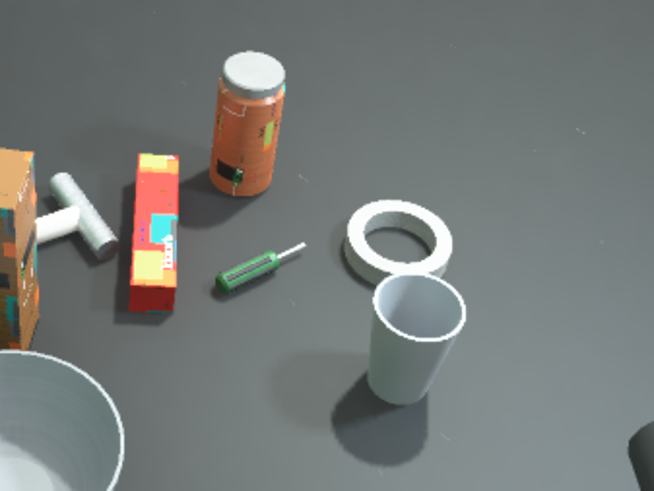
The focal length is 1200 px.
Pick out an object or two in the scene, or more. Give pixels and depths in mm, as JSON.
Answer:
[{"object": "box", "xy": [154, 235], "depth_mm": 1166}]

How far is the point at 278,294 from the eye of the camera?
119.0 cm

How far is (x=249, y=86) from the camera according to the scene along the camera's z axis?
1.174 metres

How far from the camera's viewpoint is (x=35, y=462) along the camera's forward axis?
3.302ft

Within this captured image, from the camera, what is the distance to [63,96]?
4.446ft

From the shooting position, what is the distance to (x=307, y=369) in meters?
1.129

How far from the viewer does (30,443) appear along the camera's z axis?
1014mm
